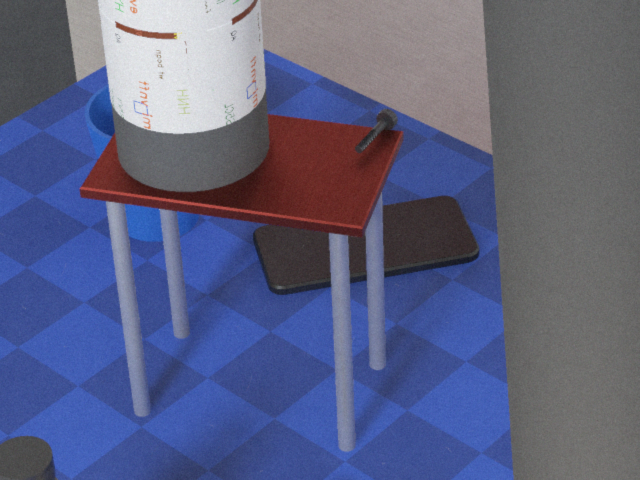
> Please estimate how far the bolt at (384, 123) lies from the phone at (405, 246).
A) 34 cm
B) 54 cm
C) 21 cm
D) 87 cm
C)
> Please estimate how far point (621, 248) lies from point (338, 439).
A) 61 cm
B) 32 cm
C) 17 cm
A)
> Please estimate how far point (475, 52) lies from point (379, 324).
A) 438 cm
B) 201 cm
B)
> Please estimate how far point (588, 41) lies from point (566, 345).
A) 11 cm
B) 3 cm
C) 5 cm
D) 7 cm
A)
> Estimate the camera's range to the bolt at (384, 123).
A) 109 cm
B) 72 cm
A)
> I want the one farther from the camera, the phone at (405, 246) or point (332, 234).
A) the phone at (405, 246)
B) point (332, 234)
A)
